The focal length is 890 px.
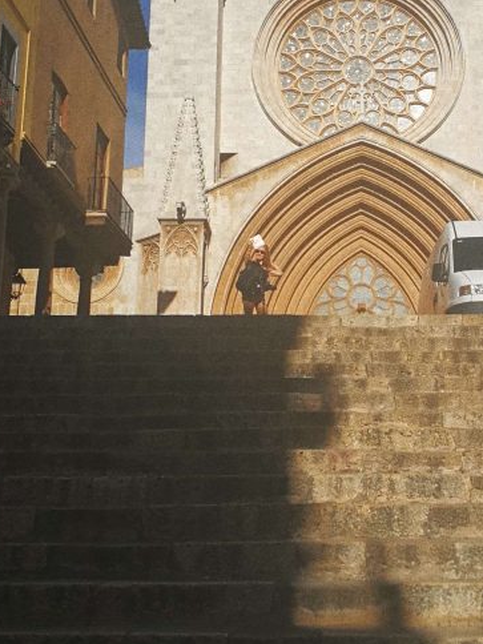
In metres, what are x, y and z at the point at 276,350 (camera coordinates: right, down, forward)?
(0.32, 0.26, 8.14)

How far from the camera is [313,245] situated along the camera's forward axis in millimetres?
21920

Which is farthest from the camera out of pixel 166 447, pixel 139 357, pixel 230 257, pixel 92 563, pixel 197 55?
pixel 197 55

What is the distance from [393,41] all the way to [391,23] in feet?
2.07

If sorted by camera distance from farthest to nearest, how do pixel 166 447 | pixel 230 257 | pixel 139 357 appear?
1. pixel 230 257
2. pixel 139 357
3. pixel 166 447

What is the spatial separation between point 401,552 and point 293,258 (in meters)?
17.5

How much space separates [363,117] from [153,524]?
21076mm

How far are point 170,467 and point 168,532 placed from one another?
856mm

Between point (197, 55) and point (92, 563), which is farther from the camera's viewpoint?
point (197, 55)

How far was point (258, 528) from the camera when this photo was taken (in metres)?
4.92

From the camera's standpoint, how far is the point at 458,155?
23.9 metres

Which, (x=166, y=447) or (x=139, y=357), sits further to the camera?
(x=139, y=357)

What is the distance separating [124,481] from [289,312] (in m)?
16.9

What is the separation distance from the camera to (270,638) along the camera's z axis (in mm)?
3781

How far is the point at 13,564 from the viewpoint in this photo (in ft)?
15.4

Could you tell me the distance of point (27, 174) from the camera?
15903mm

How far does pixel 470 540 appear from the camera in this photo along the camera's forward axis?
179 inches

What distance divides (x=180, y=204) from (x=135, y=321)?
11504 millimetres

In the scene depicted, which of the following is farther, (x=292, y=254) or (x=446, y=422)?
(x=292, y=254)

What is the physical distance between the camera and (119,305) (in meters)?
25.8

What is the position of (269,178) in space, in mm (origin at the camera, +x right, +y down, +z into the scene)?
(672, -3388, 20815)

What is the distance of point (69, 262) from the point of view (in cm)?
2026

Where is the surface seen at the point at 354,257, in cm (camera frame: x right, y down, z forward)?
(289, -165, 2238)
